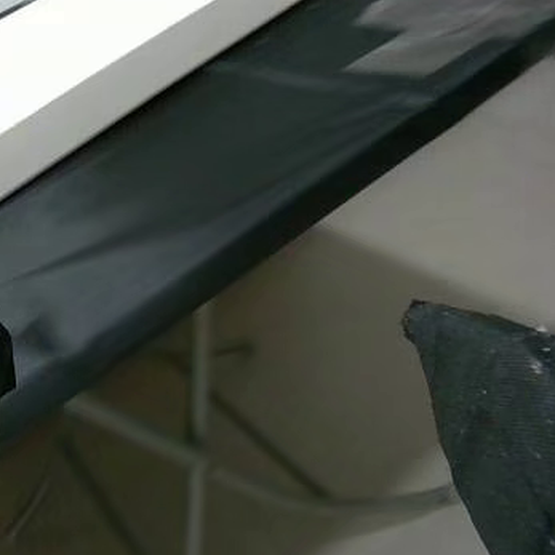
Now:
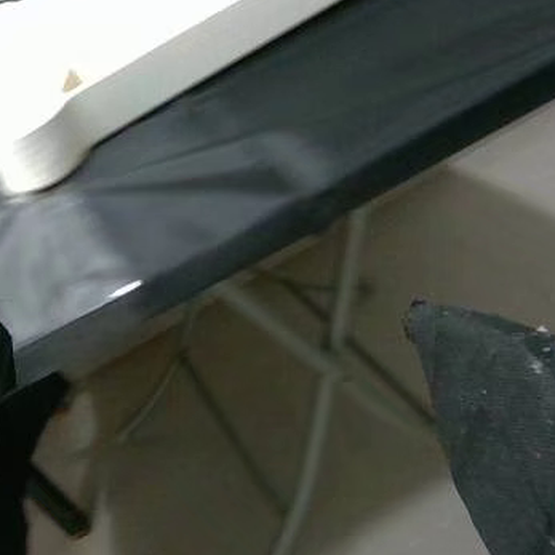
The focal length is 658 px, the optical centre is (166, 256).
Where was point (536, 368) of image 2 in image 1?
on the gripper
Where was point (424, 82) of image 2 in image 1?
[196, 209]
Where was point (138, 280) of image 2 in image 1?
out of view
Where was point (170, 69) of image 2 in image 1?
out of view
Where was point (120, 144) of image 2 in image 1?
out of view
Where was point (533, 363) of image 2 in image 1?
on the gripper
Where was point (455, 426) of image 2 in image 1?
on the gripper
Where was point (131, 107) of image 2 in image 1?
out of view
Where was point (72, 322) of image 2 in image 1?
out of view
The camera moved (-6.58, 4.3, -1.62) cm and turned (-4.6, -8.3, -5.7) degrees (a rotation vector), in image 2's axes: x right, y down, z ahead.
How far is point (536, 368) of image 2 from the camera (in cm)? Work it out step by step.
Same point in image 1: it moves with the camera, so can't triangulate
Depth ≈ 7.5 cm
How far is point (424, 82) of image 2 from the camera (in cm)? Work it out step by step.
Same point in image 1: (196, 209)
Lens distortion: small
Corrected for the turn = (196, 209) rotated by (4.6, 8.3, 5.7) degrees = (301, 162)
Parallax in x = 301 - 424 = -123 px
Pixels from centre = 301 - 166 = 135 px
Depth = (focal length * move right - pixels from centre * move ahead) / parallax = (658 * (-6.58) - 135 * (-1.62)) / (-123) = (-4329.64 - (-218.7)) / (-123) = -4110.94 / (-123) = 33.4 cm
